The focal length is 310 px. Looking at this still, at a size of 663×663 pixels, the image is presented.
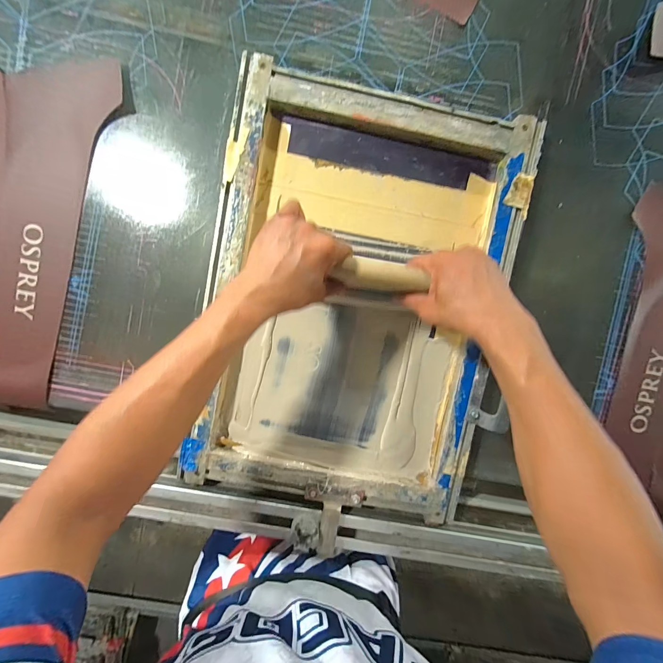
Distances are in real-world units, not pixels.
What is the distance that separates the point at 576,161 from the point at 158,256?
1.978 ft

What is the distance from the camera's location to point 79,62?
0.412 meters

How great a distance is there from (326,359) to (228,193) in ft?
0.847

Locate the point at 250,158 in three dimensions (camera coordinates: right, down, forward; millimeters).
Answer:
(-105, -225, 399)

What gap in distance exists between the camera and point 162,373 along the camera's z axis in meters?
0.248

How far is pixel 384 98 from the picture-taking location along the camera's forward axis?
39.7cm

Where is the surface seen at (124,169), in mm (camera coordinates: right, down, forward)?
(-283, -222, 421)

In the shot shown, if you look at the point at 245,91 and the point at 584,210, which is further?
the point at 584,210

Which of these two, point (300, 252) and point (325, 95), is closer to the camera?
point (300, 252)

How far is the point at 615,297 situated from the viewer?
18.04 inches

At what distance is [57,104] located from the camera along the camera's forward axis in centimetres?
40.9

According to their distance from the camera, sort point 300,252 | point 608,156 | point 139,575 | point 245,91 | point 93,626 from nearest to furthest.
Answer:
point 300,252
point 245,91
point 608,156
point 93,626
point 139,575

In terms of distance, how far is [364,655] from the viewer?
9.91 inches

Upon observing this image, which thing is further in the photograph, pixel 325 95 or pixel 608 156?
pixel 608 156

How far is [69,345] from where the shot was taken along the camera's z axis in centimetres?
43.6

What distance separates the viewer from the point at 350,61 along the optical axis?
0.418m

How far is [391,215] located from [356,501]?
40.1cm

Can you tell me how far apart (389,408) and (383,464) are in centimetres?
8.8

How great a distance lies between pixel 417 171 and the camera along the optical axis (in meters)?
0.429

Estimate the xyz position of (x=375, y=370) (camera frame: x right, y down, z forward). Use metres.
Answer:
(0.065, 0.057, 0.449)

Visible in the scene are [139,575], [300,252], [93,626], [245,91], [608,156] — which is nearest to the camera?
[300,252]

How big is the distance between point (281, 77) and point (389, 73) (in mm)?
149

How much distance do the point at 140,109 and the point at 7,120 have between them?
6.80 inches
